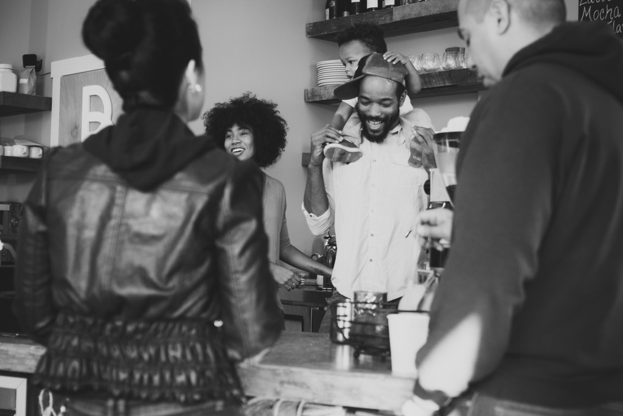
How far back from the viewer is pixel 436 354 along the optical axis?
1144mm

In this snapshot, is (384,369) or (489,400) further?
(384,369)

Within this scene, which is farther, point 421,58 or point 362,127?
point 421,58

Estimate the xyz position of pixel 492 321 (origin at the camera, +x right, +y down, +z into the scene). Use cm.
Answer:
(29, 18, 107)

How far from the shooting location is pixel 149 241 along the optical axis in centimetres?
126

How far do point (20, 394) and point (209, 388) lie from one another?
1.08 m

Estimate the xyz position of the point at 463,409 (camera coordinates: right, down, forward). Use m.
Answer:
(0.29, 0.39, 1.29)

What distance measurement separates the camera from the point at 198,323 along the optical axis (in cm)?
128

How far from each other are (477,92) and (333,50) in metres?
1.21

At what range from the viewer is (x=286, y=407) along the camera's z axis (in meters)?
1.84

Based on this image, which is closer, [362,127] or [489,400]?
[489,400]

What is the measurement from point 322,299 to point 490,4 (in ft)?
9.26

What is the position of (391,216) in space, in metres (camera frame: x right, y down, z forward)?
(0.35, 0.04, 2.93)

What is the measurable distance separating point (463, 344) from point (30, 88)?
4742 millimetres

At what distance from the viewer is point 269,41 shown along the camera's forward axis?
4.64 metres

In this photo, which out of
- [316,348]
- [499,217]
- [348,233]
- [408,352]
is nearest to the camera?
[499,217]

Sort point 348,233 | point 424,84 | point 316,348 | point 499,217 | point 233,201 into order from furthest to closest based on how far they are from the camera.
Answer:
1. point 424,84
2. point 348,233
3. point 316,348
4. point 233,201
5. point 499,217

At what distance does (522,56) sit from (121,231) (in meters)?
0.81

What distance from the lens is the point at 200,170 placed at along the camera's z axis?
4.19ft

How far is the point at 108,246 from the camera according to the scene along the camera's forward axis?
1278 millimetres

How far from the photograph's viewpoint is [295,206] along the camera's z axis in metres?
4.89

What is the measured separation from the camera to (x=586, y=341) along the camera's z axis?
45.0 inches

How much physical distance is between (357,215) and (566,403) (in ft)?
6.13
